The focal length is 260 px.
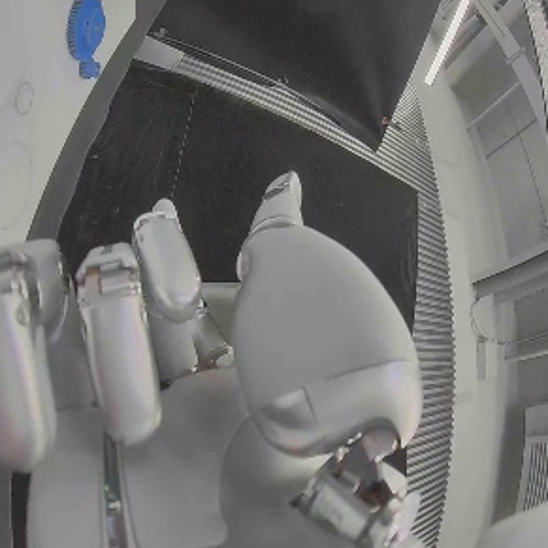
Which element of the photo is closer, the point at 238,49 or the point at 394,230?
the point at 238,49

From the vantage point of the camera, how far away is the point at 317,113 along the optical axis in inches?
43.58

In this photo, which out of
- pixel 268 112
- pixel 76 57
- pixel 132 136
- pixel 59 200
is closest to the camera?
pixel 76 57

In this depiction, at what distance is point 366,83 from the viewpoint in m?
1.022

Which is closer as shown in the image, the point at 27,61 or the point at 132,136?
the point at 27,61

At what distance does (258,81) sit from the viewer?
0.961 metres

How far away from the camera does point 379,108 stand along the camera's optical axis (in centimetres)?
111.8

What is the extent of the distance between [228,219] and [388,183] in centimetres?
80.8

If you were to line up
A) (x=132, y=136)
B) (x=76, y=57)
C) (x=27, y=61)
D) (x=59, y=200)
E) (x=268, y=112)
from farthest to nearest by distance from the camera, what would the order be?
(x=268, y=112) > (x=132, y=136) > (x=59, y=200) > (x=76, y=57) > (x=27, y=61)

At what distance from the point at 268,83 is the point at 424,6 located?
2.644 feet

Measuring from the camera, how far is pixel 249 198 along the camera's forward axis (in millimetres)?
866

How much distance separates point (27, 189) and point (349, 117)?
1.273 m

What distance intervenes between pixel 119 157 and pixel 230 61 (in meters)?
0.553

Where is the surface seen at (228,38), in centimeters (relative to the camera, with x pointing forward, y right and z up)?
(81.6, -16.5, 74.2)

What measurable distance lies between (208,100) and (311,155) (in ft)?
1.485

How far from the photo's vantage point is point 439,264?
1.272 m

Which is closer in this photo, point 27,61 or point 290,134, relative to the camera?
point 27,61

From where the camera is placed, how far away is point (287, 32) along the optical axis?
838 mm

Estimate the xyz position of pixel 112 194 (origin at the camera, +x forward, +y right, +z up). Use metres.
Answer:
(0.680, -0.508, 0.186)

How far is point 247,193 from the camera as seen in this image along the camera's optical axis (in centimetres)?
86.9

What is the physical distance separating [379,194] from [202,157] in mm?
797

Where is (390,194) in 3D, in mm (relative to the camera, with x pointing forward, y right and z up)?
(1146, 570, 286)

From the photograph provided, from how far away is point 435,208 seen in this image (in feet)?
4.497
